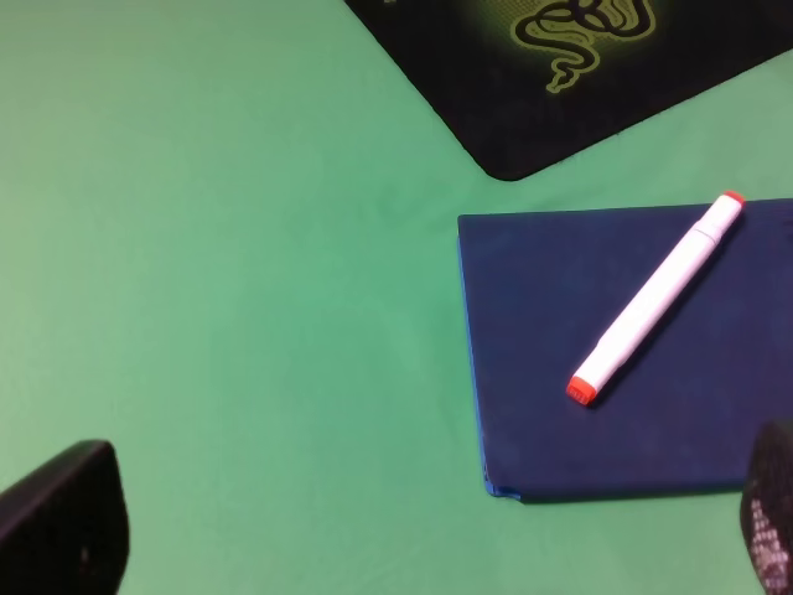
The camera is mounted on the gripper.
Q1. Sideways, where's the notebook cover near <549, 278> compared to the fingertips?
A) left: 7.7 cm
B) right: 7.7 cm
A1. B) right: 7.7 cm

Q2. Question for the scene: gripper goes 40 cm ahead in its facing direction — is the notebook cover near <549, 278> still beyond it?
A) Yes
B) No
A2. B) No

